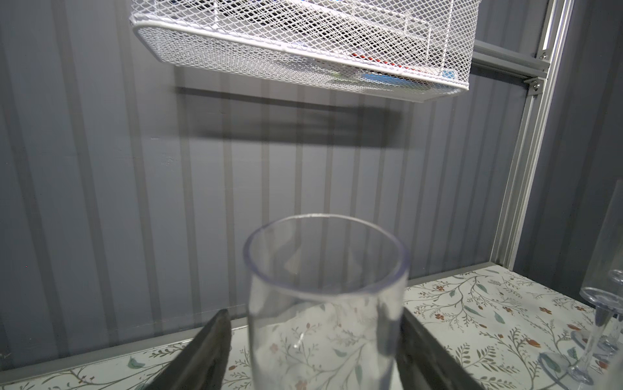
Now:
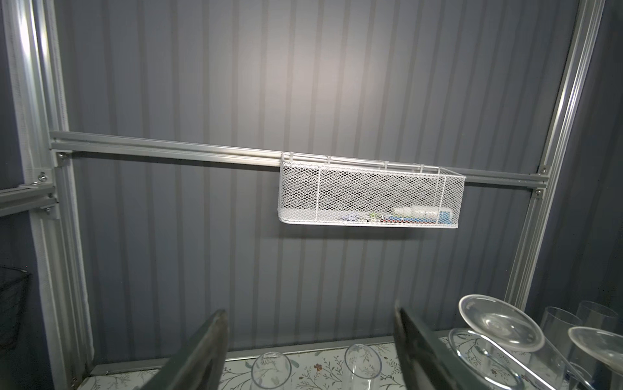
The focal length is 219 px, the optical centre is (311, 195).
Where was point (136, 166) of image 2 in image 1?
out of view
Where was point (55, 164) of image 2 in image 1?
out of view
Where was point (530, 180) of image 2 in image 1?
[530, 65]
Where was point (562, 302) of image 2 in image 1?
[569, 215]
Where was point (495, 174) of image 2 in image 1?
[494, 50]
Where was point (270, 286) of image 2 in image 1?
[175, 226]
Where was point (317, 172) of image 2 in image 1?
out of view
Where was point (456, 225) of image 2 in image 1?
[466, 84]
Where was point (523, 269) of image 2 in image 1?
[519, 186]
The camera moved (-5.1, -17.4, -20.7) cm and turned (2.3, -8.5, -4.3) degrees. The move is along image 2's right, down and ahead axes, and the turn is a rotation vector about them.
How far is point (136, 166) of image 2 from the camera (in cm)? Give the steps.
In image 1: out of view, so can't triangulate
Estimated depth ≈ 45.1 cm
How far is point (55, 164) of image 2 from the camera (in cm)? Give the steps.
In image 1: out of view, so can't triangulate
Estimated depth ≈ 40.4 cm
